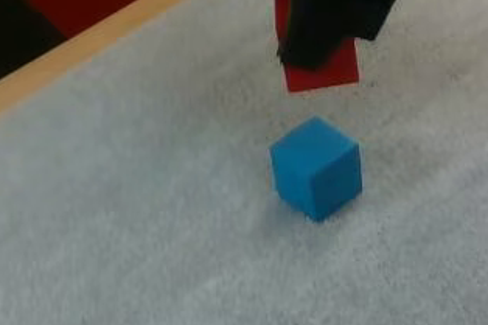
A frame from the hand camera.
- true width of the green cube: No green cube in view
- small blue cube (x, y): column 316, row 170
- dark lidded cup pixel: Dark lidded cup not found
